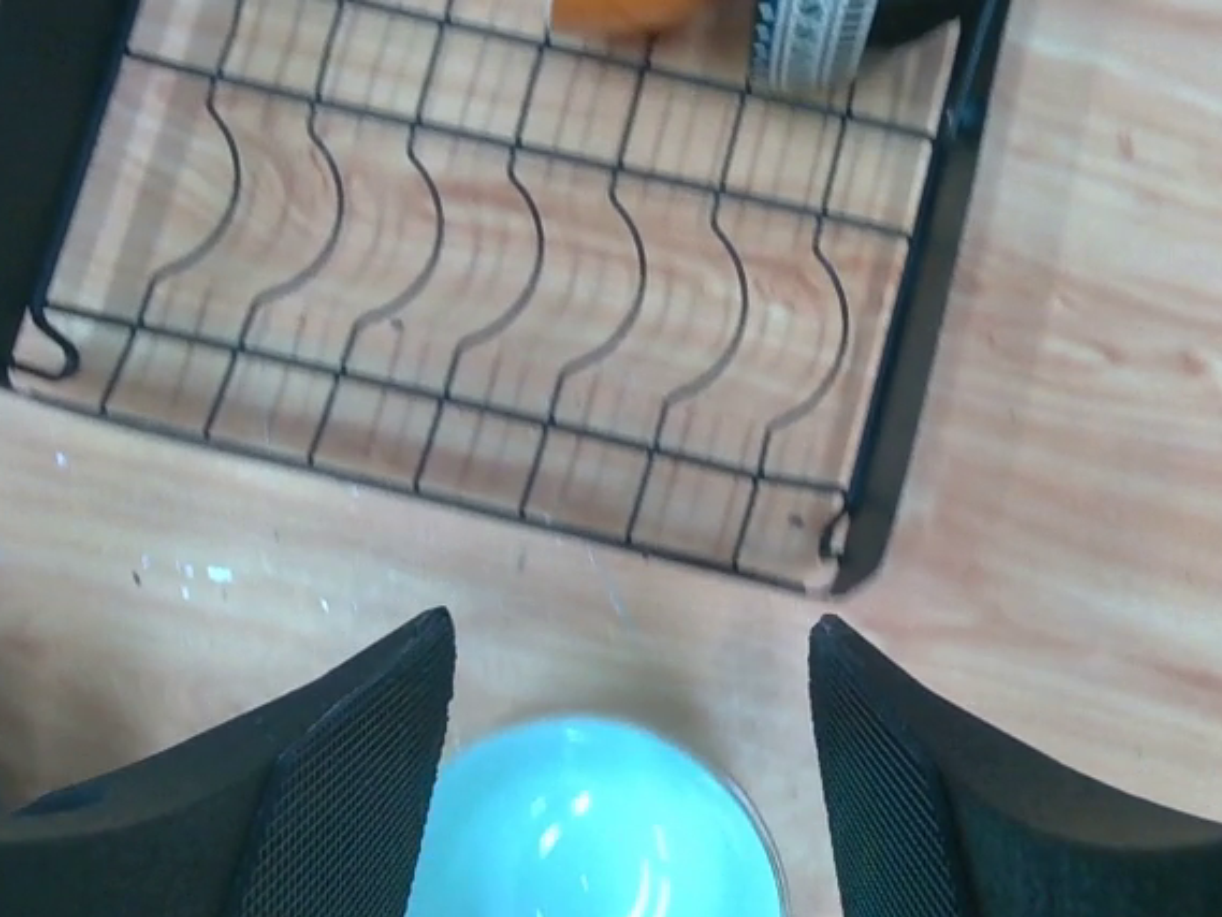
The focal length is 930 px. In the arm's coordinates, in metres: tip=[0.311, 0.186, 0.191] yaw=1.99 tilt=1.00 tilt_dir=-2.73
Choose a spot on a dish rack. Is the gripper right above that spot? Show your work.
Dish rack: pixel (398, 245)
Spot straight below the gripper: (649, 633)
Gap right in the image ~ -0.090 m
Gap up in the image ~ 0.137 m
Image right, in the arm's axes = (cos(yaw), sin(yaw)) = (cos(1.99), sin(1.99)) = (-0.407, 0.913)
Image up, in the arm's axes = (-sin(yaw), cos(yaw)) = (-0.913, -0.407)
Move = gap right * image right + gap up * image up = -0.090 * (-0.407, 0.913) + 0.137 * (-0.913, -0.407) = (-0.088, -0.138) m
Goal = tip + move = (0.311, 0.186) + (-0.088, -0.138) = (0.223, 0.048) m
Length of the move = sqrt((-0.088)**2 + (-0.138)**2) = 0.164 m
Lined up (within 0.02 m)? 0.164 >= 0.02, so no
